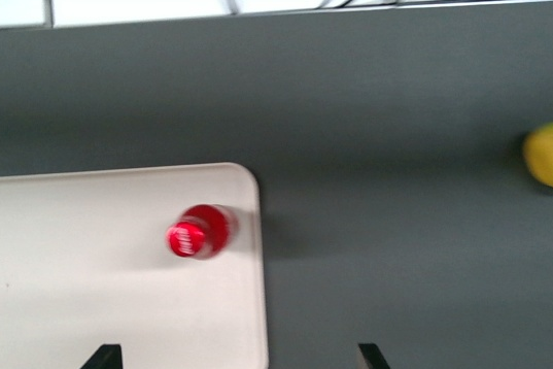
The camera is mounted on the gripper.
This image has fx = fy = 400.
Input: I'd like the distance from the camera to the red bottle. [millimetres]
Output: 305 millimetres
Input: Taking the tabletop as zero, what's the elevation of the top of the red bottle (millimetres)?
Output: 176 millimetres
